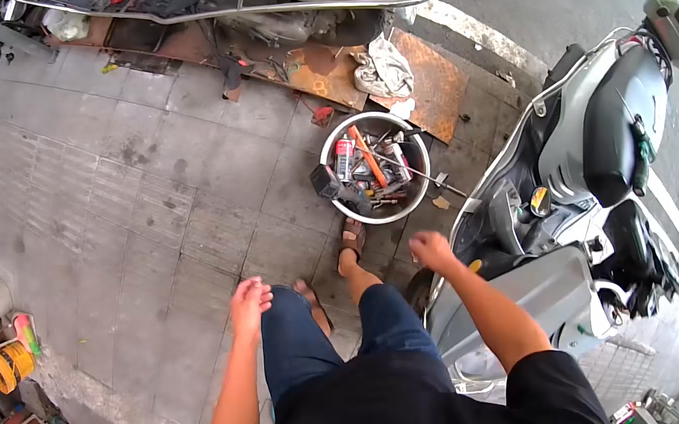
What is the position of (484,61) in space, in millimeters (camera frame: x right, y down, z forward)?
(741, -741, 1279)

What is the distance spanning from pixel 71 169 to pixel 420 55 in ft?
5.759

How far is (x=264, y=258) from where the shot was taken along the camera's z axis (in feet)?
4.089

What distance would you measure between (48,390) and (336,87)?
254.4 centimetres

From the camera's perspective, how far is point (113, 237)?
3.828 ft

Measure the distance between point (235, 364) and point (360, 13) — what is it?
3.311 ft

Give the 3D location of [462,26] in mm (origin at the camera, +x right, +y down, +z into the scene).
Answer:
(644, -920, 1260)

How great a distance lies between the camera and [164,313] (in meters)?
1.211

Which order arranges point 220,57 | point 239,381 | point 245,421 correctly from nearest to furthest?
point 245,421, point 239,381, point 220,57

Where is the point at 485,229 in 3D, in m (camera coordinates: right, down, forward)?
(0.521, 0.055, 1.012)

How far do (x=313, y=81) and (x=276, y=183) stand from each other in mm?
430

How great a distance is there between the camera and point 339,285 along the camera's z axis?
1.280 metres

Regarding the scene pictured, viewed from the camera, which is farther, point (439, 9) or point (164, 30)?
point (439, 9)

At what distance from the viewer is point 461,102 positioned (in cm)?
122.9

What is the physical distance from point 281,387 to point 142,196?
107.3cm

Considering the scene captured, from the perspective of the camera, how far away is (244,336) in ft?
1.649

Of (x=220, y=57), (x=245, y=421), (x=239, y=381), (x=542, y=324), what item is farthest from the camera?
(x=220, y=57)

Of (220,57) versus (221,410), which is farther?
(220,57)

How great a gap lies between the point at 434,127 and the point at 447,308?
0.756 metres

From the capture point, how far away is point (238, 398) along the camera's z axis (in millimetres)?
413

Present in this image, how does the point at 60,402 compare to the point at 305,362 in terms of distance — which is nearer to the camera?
the point at 305,362

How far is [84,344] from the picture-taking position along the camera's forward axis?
45.73 inches

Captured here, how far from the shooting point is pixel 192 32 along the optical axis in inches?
38.67
